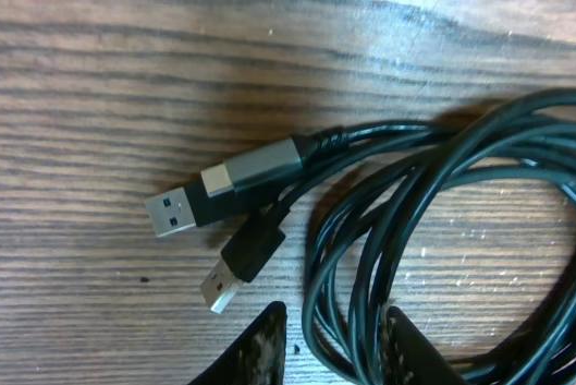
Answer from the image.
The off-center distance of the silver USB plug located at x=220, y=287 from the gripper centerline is 1.3 in left.
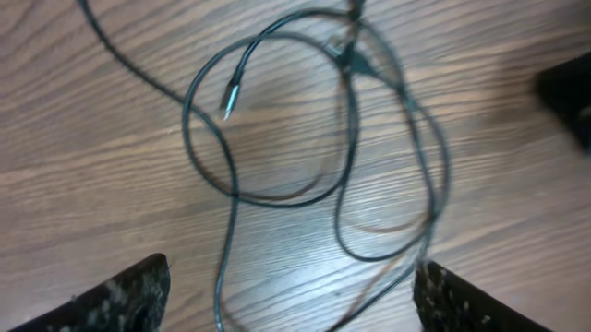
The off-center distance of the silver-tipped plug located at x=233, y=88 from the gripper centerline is 2.0 in left.
